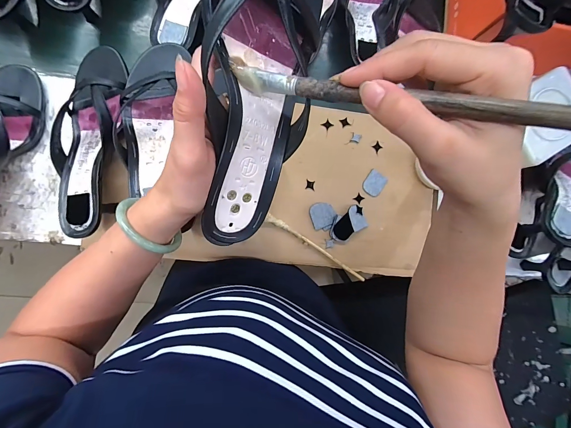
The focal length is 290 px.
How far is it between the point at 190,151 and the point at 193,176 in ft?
0.06

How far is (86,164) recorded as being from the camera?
36.3 cm

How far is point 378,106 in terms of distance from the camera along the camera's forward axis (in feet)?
0.51

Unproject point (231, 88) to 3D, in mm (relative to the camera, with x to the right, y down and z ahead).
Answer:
(-40, -92, 210)

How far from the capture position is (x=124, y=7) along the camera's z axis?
1.467ft

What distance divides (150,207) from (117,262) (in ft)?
0.19

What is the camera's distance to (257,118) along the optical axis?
229mm

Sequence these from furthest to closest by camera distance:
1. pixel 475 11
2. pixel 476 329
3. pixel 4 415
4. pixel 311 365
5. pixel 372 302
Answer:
1. pixel 372 302
2. pixel 475 11
3. pixel 476 329
4. pixel 311 365
5. pixel 4 415

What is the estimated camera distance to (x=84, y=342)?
26.1cm

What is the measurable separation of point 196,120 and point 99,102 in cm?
23.9

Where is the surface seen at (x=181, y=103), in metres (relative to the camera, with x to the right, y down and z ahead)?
(-0.063, -0.067, 0.173)

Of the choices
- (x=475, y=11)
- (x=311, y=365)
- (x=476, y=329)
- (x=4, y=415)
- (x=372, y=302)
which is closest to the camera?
(x=4, y=415)

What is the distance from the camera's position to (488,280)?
238 millimetres

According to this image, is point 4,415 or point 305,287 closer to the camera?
point 4,415

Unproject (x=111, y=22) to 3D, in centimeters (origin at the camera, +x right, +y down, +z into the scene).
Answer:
(-27.0, -29.7, 44.6)

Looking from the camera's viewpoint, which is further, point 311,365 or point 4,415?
point 311,365

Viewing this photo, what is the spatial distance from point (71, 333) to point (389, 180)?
17.08 inches

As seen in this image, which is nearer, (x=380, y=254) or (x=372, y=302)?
(x=380, y=254)

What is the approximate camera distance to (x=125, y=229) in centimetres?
22.8

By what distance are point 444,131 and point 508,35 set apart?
31.9 centimetres

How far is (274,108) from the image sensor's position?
0.24 m

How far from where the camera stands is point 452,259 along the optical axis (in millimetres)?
241

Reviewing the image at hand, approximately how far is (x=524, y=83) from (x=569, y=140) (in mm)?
335
